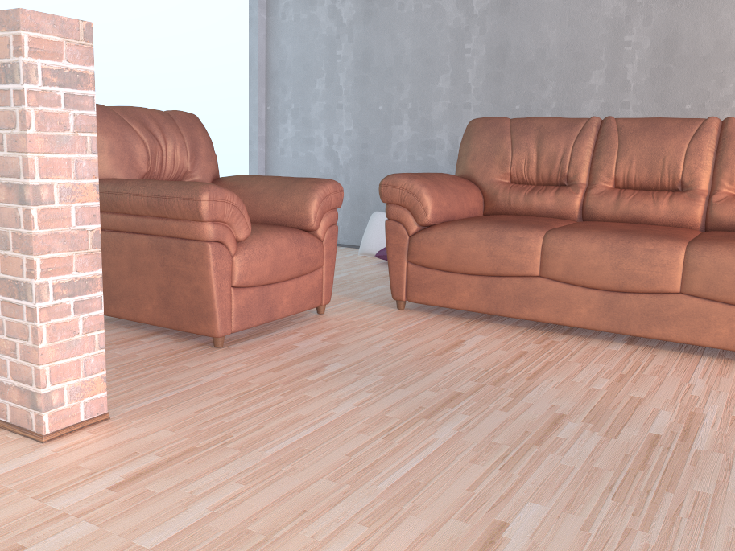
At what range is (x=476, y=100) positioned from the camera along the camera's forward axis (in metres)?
4.92

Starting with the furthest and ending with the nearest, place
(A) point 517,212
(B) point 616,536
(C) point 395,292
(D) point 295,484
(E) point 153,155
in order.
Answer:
(A) point 517,212 > (C) point 395,292 > (E) point 153,155 > (D) point 295,484 > (B) point 616,536

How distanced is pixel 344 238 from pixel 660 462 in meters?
3.98

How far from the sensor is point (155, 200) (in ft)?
8.54

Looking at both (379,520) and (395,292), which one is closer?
(379,520)

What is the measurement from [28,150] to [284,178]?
1.68 meters

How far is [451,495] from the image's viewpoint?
161 centimetres

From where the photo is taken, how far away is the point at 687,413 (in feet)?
7.15

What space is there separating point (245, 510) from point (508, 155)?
2.73m

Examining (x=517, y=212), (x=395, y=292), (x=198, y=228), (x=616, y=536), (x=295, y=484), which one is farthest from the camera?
(x=517, y=212)

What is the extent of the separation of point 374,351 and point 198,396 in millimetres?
778

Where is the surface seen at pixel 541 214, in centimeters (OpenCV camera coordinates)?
(88, -31, 362)

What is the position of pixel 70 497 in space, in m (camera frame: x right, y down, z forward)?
(-0.64, 0.48, 1.54)

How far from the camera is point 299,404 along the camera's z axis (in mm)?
2151

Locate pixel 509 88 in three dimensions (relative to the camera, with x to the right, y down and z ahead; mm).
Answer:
(947, -1253, 4788)

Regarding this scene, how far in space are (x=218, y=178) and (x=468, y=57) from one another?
2236mm

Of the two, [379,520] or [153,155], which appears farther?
[153,155]

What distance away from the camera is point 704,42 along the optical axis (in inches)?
164

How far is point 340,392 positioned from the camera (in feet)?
7.42

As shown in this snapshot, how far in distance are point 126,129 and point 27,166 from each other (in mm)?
1404

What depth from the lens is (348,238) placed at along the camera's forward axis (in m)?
5.60

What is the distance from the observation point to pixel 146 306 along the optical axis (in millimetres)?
2818
